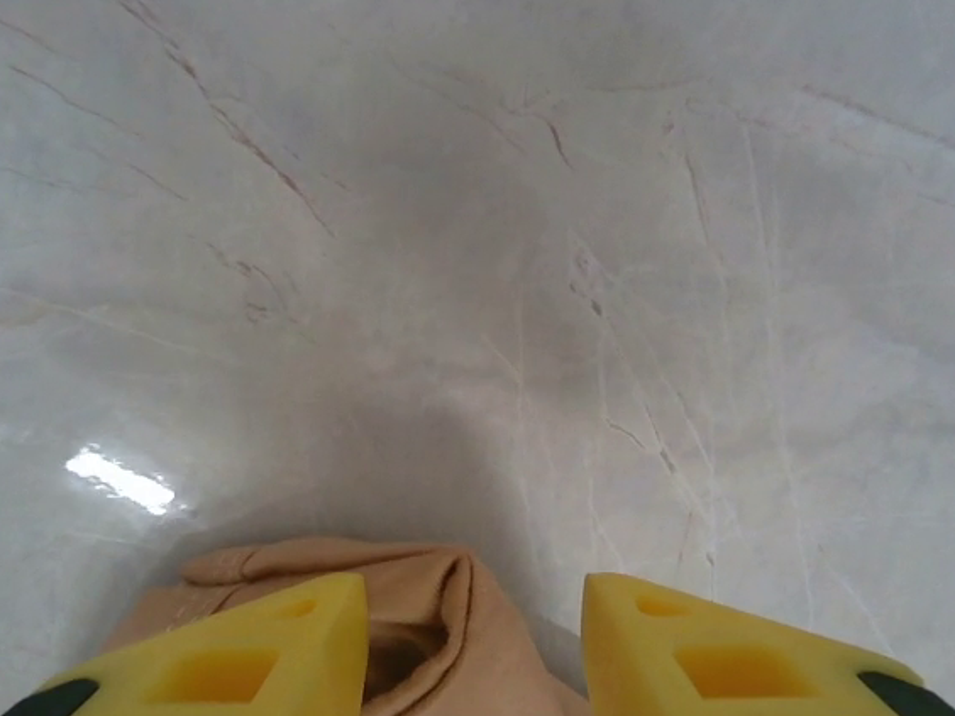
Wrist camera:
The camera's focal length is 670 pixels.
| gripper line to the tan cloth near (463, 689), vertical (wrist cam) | Down 3 centimetres. |
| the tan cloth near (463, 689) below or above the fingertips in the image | Below. |
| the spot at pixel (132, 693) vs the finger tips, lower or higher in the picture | Lower. |
